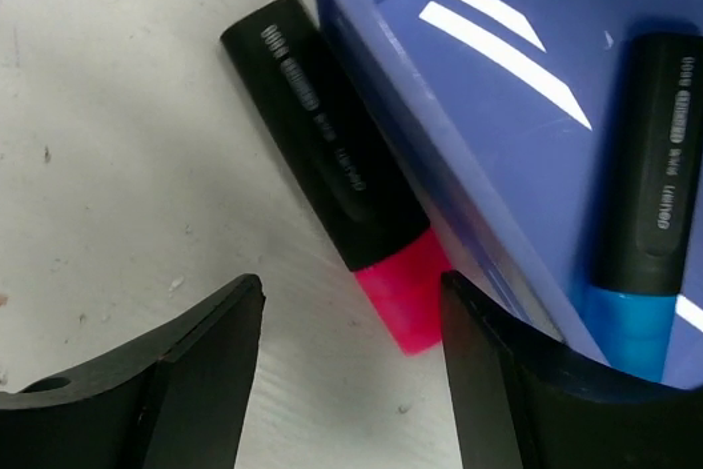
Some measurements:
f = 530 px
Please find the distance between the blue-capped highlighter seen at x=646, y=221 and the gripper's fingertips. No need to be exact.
9 cm

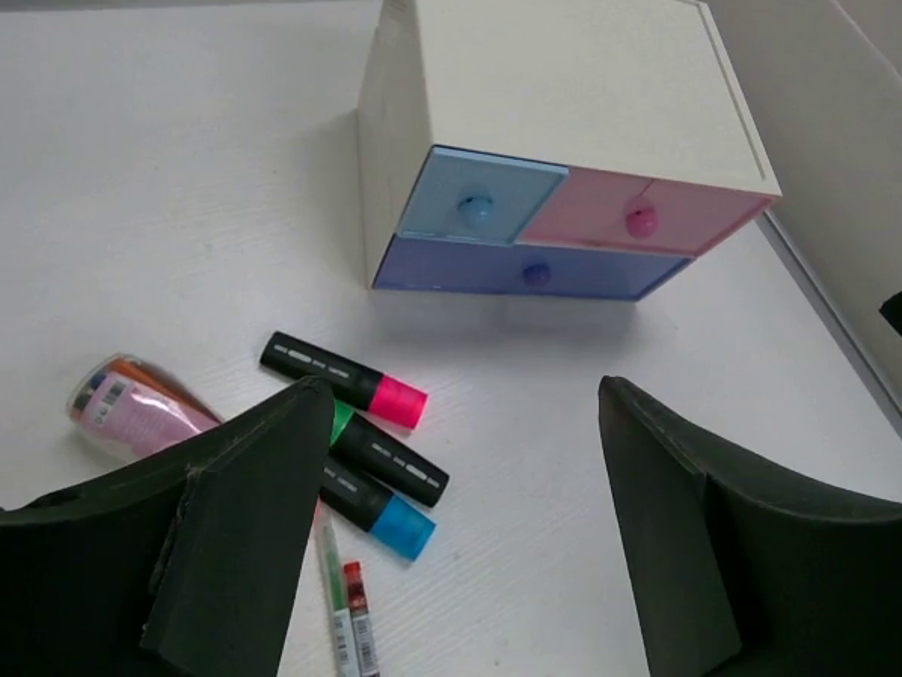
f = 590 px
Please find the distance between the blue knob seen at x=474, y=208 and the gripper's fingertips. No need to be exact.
19 cm

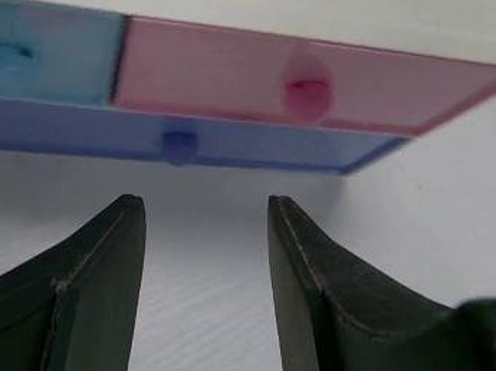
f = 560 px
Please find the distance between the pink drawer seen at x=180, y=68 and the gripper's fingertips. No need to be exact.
7 cm

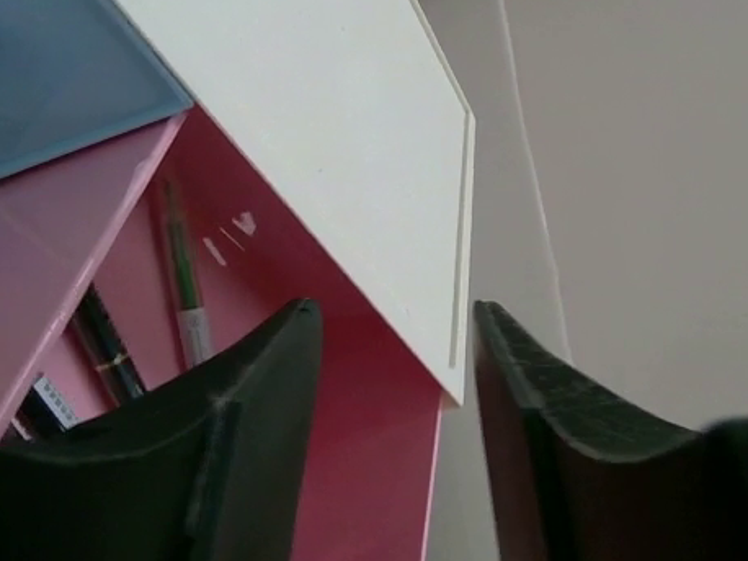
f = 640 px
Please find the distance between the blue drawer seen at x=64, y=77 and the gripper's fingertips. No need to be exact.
9 cm

